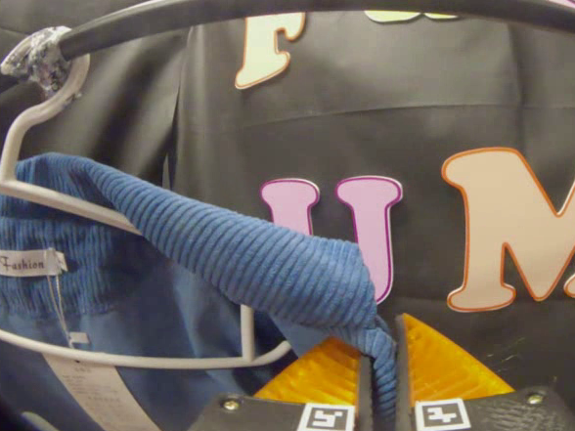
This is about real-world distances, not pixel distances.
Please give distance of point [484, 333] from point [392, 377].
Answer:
I'd say 46.2 cm.
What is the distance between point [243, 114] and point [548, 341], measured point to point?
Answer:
~82.3 cm
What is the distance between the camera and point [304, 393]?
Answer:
It's 8.6 cm away.
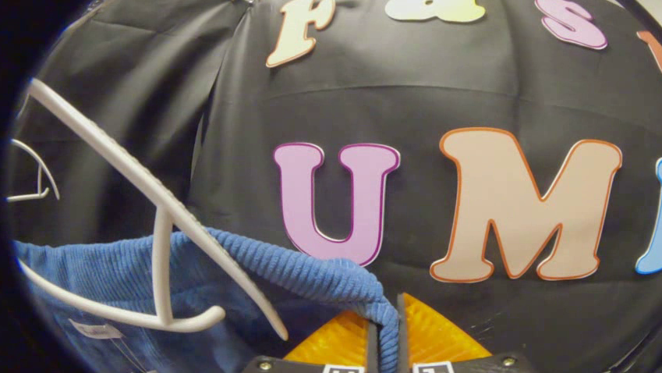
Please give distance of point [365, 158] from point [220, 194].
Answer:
I'd say 43.1 cm.
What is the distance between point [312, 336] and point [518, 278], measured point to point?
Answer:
~40.8 cm
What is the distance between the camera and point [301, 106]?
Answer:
It's 54.4 cm away.
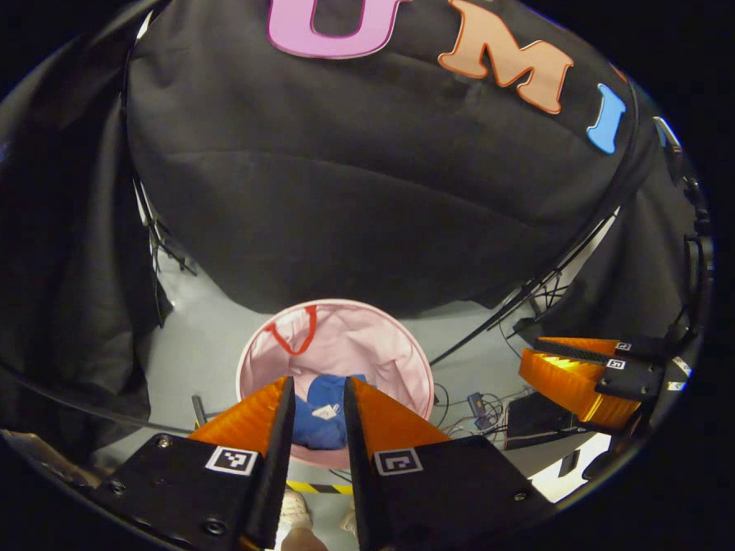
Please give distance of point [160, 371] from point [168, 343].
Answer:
I'd say 8.1 cm.
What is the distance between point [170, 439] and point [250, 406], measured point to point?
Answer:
~5.2 cm
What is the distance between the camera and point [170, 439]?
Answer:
It's 5.5 cm away.
